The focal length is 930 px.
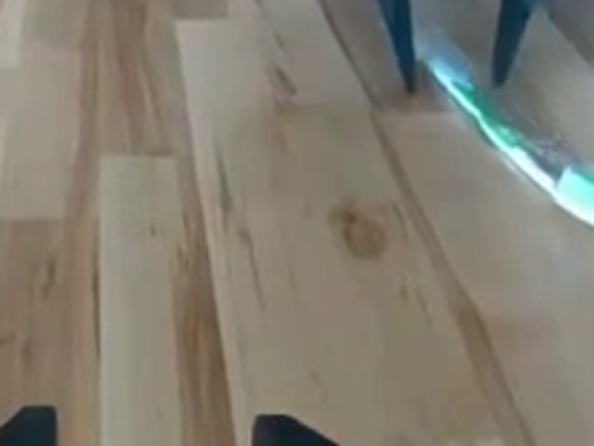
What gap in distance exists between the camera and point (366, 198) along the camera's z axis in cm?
42.6

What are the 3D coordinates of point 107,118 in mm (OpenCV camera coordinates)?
(-93, -52, 452)

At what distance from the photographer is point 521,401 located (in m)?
0.339

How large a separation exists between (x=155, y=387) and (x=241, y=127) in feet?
0.595

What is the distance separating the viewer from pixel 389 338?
1.162 feet

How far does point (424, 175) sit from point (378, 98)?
0.227 ft

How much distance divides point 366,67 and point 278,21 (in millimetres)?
68

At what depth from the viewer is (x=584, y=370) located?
0.356 meters

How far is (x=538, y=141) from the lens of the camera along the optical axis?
482 millimetres

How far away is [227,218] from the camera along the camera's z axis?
1.310 ft

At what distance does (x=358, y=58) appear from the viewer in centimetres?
53.6

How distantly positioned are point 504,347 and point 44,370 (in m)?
0.167

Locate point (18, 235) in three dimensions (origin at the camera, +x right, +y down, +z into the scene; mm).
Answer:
(-114, 4, 369)

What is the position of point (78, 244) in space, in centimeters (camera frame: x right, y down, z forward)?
(-8.9, 0.8, 37.0)

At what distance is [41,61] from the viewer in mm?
489

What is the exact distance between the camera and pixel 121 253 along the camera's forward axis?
0.371m
